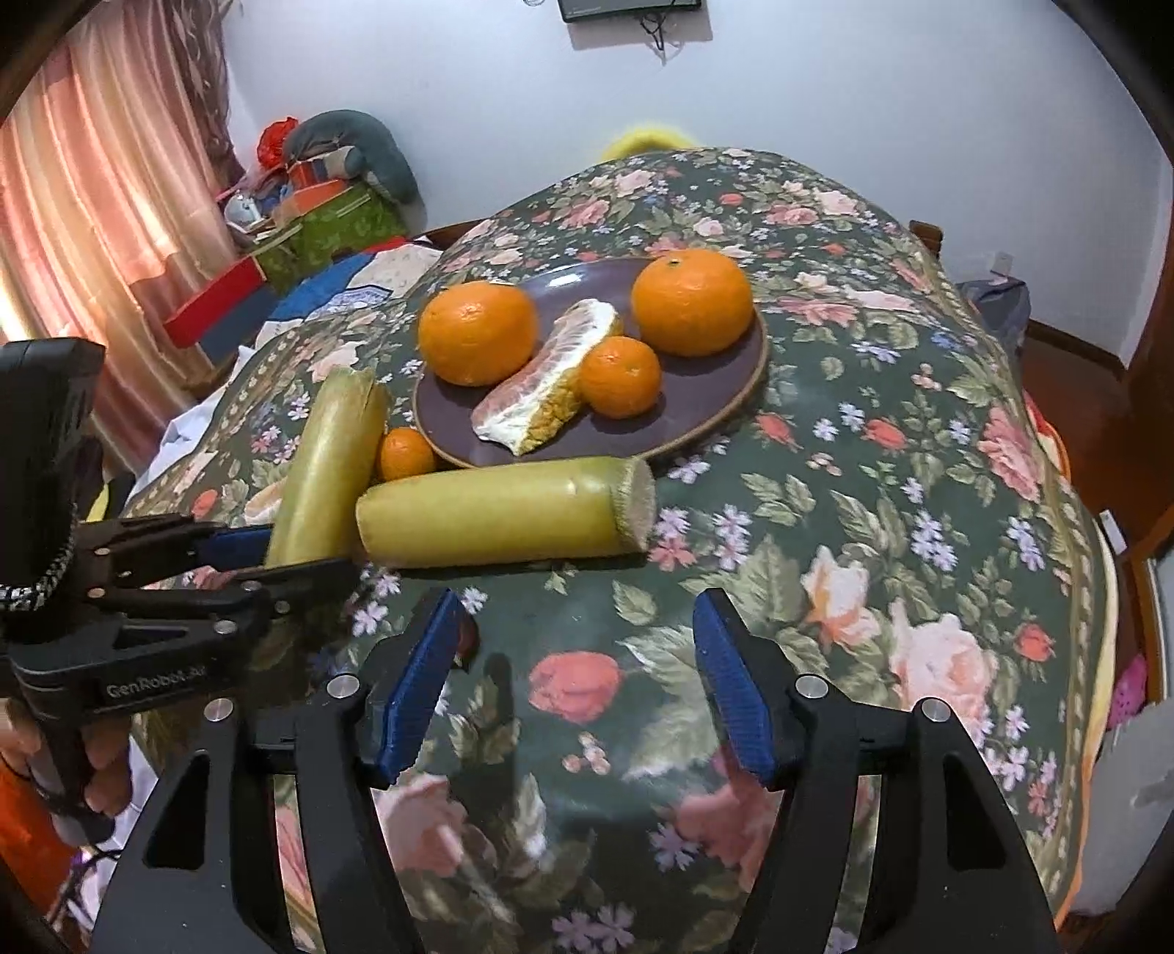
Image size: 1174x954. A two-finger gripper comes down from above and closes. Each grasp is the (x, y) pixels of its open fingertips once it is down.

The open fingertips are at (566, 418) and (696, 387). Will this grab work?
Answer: No

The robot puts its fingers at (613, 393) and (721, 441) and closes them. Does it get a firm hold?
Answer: No

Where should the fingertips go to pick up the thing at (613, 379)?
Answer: [[558, 369], [679, 387]]

